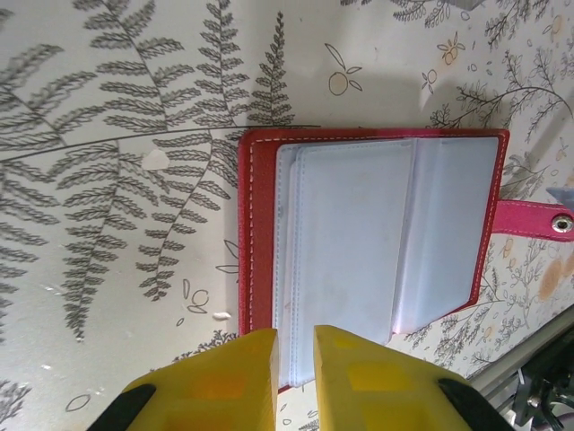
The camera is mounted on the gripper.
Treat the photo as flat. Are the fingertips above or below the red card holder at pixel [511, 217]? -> The fingertips appear below the red card holder at pixel [511, 217] in the photo.
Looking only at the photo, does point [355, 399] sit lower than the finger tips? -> Yes.
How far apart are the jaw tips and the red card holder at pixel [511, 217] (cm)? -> Distance is 17.4 cm.
